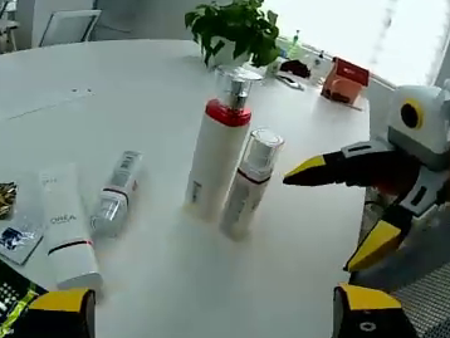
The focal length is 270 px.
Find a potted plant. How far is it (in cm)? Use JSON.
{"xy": [233, 33], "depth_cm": 83.7}
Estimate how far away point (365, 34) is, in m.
1.827
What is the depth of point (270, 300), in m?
0.234
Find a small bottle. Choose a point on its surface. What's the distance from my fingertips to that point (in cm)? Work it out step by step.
Where the fingertips would meet: at (210, 273), depth ~ 12.4 cm
Small bottle: at (253, 176), depth ~ 24.5 cm
Ahead = object depth - fingertip depth = 24.5 - 12.4 = 12.1 cm
Right of the fingertips ~ 3.7 cm
Down from the fingertips ~ -4.5 cm
Straight-line distance = sqrt(ahead**2 + right**2 + down**2) = sqrt(12.1**2 + 3.7**2 + (-4.5)**2) = 13.4 cm
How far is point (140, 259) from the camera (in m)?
0.239
